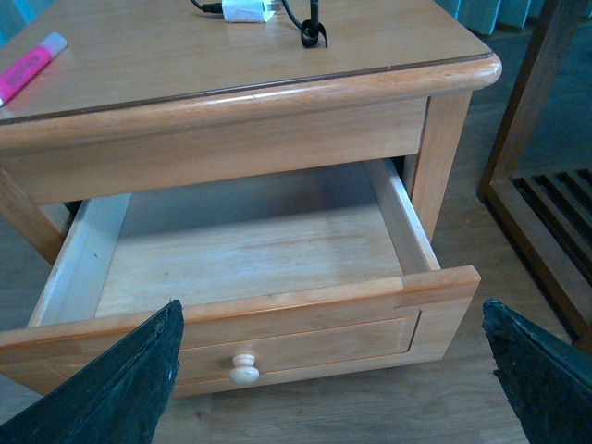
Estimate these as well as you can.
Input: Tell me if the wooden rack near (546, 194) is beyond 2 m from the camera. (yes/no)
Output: No
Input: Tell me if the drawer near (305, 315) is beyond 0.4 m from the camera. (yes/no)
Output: No
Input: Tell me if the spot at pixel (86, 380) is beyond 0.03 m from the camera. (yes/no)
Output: Yes
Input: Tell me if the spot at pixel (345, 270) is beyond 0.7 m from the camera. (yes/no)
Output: No
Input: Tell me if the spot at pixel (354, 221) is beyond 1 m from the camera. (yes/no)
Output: No
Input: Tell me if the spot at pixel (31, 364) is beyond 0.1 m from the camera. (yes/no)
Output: Yes
